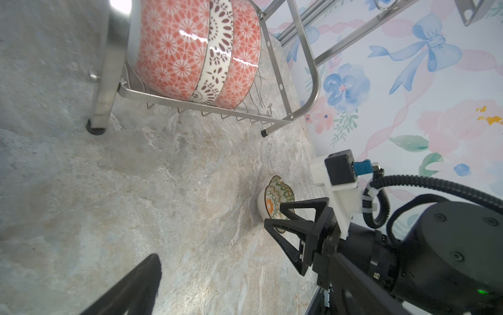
### alignment move for the dish rack at (x=116, y=79) (mm)?
left by 96 millimeters, then up by 80 millimeters

### How far forward, along the gripper's axis, is the dish rack at (x=116, y=79) from the tips of the jaws (mm)?
approx. 82 millimeters

